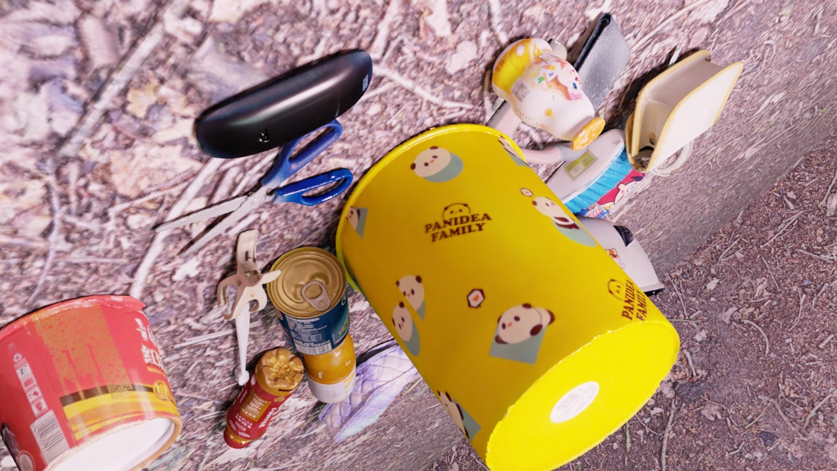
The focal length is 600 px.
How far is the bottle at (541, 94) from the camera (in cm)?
53.3
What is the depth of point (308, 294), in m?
0.58
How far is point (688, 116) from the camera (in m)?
0.78
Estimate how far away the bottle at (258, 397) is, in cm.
77.2
